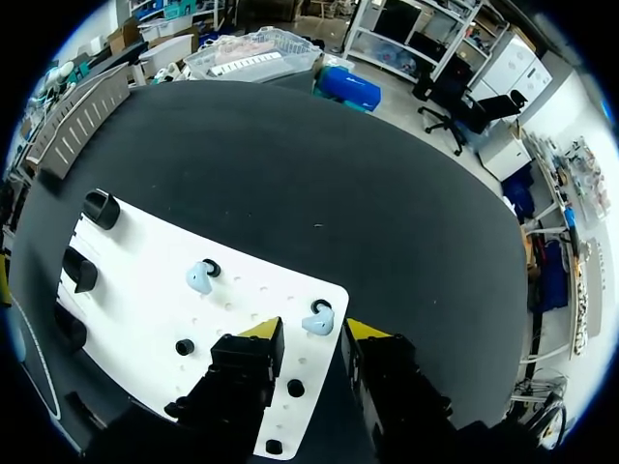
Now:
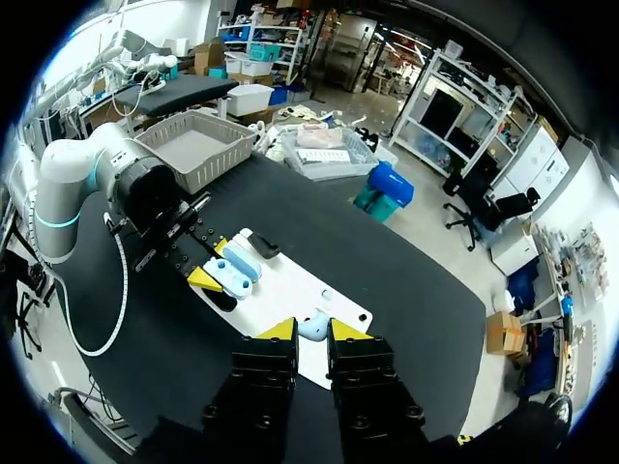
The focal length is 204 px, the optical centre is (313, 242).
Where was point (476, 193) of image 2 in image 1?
[452, 96]
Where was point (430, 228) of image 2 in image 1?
hidden
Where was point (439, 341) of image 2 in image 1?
[483, 297]
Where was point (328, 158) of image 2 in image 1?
[252, 64]
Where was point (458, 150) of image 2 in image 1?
[423, 54]
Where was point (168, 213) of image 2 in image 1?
out of view
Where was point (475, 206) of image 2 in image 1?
[454, 109]
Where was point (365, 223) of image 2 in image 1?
[301, 105]
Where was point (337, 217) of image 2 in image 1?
[244, 109]
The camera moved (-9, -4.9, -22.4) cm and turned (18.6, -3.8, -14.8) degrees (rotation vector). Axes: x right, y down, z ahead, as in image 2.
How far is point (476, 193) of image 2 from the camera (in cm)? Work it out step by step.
Match in image 1: (452, 96)
Lens distortion: too large to triangulate
Estimated depth ≈ 179.2 cm
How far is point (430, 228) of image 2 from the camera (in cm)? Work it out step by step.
Match in image 1: hidden, so can't triangulate
Estimated depth ≈ 183.1 cm
